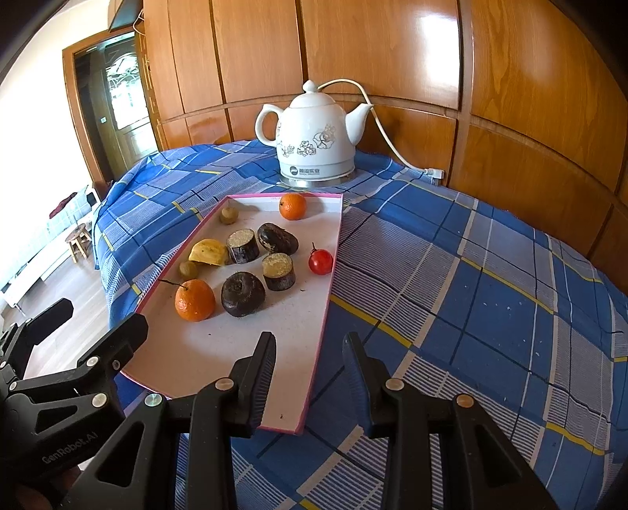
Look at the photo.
Does the dark oval fruit located at (x=243, y=294) have a width larger than 2 cm?
=> yes
From this vantage point, how far off is the dark oval fruit located at (x=243, y=294)? [cm]
=> approx. 21.1 cm
Which lies at the greater depth: the red tomato or the pink-rimmed tray?
=> the red tomato
What's the actual width across the red tomato? [cm]
=> approx. 2.5 cm
Which is nearest the camera out of the large orange located at (x=195, y=301) and the white floral kettle?
=> the large orange
